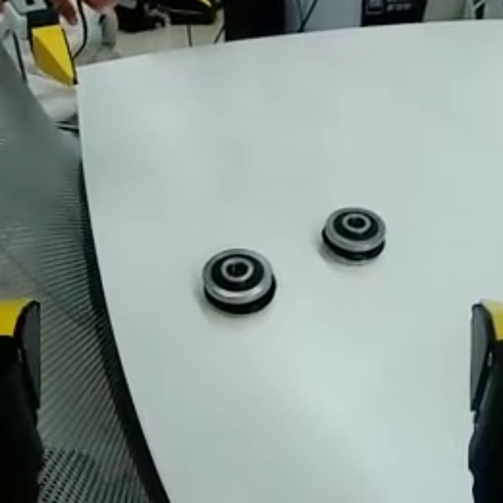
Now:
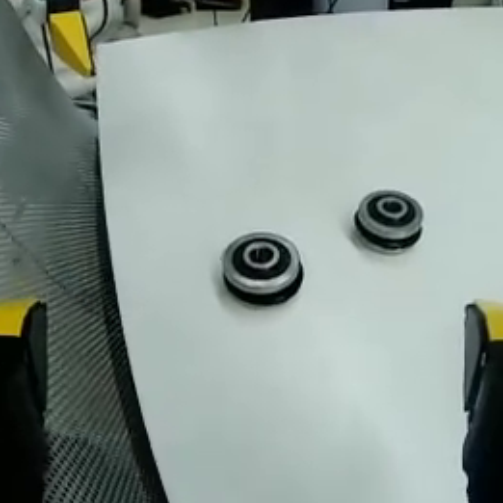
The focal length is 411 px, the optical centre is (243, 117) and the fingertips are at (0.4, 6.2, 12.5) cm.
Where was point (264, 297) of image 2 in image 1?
[241, 306]
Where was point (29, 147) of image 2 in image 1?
[18, 172]
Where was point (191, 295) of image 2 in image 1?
[174, 307]
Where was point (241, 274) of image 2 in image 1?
[220, 286]
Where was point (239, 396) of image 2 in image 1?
[223, 396]
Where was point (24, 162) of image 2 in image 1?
[13, 187]
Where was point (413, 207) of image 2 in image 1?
[376, 222]
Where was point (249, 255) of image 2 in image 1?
[226, 269]
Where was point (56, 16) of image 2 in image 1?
[38, 30]
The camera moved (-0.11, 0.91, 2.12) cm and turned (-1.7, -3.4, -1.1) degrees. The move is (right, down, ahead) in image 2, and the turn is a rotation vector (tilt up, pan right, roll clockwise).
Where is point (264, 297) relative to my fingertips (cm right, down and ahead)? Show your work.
Match in image 1: (241, 306)
Lens distortion: too large to triangulate
Depth ≈ 19.8 cm
Right of the camera ≈ 1.1 cm
Down from the camera ≈ 9.3 cm
From the fingertips = (right, down, depth) − fingertips = (1.1, 9.3, 19.8) − (0.4, 6.2, 12.5) = (0.7, 3.1, 7.3) cm
Is that point where the fingertips would close? no
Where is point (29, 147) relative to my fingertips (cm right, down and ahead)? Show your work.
Match in image 1: (18, 172)
Lens distortion: too large to triangulate
Depth ≈ 26.7 cm
Right of the camera ≈ -15.4 cm
Down from the camera ≈ 2.1 cm
From the fingertips = (right, down, depth) − fingertips = (-15.4, 2.1, 26.7) − (0.4, 6.2, 12.5) = (-15.8, -4.1, 14.2) cm
Is that point where the fingertips would close? no
